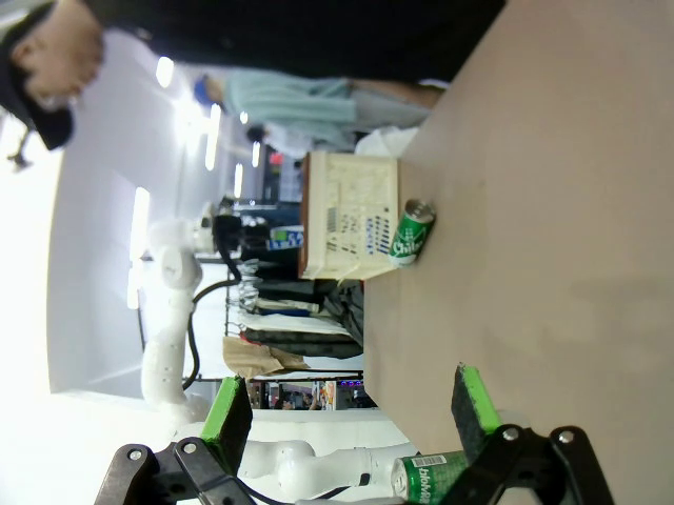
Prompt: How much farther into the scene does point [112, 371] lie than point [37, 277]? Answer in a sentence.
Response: It's 0.65 m farther away.

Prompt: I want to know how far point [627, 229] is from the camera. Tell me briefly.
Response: 0.22 m from the camera.

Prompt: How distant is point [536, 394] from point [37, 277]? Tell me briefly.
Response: roughly 2.46 m

